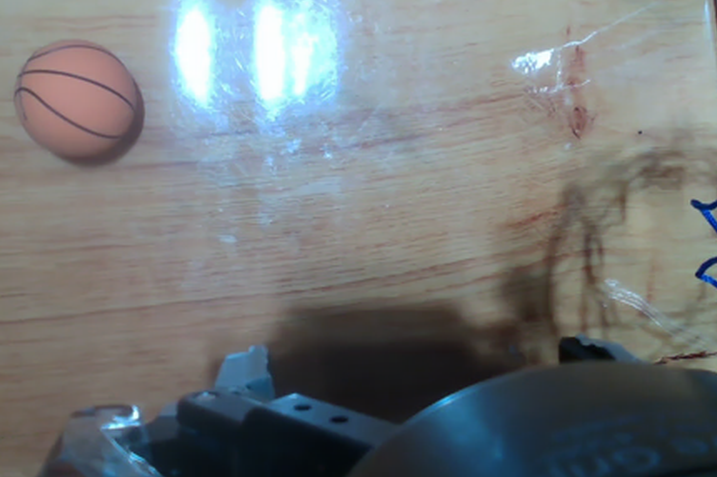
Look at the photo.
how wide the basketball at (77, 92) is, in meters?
0.058
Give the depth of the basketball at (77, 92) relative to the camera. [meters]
0.371
